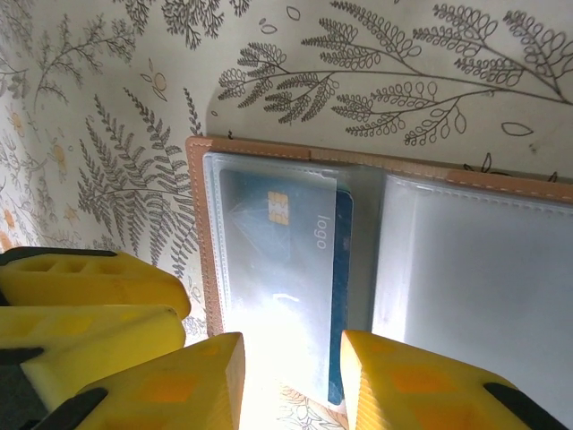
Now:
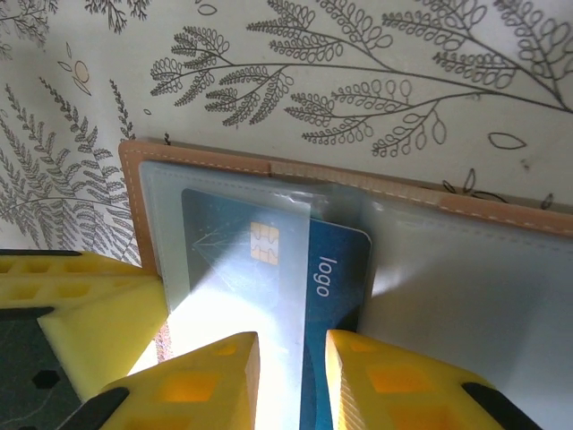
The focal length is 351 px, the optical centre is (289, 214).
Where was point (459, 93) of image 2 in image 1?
[476, 91]
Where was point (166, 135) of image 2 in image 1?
[229, 132]
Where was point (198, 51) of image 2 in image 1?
[260, 62]
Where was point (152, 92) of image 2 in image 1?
[219, 97]
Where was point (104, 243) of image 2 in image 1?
[169, 227]
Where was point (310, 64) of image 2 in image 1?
[353, 70]
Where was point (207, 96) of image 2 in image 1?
[266, 99]
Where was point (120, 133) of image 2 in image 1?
[189, 131]
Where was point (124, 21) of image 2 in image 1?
[198, 40]
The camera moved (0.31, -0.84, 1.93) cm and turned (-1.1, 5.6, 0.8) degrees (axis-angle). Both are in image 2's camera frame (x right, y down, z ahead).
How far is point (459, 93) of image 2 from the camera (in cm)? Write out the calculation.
Same point in image 1: (476, 91)
Lens distortion: small
Corrected for the turn = (476, 91) rotated by (1.1, -5.6, -0.8) degrees = (433, 87)
Disparity in x = 433 - 459 = -26 px
Pixels from centre = 433 - 289 = 144 px
Depth = (focal length × move right - pixels from centre × move ahead) / disparity = (351 × 0.31 - 144 × 1.93) / (-26) = (108.81 - 277.92) / (-26) = -169.11 / (-26) = 6.5 cm
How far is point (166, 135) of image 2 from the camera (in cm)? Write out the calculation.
Same point in image 1: (229, 132)
Lens distortion: small
Corrected for the turn = (229, 132) rotated by (1.1, -5.6, -0.8) degrees = (191, 124)
Disparity in x = 191 - 166 = 25 px
Pixels from centre = 191 - 289 = -98 px
Depth = (focal length × move right - pixels from centre × move ahead) / disparity = (351 × 0.31 - (-98) × 1.93) / 25 = (108.81 - (-189.14)) / 25 = 297.95 / 25 = 11.9 cm
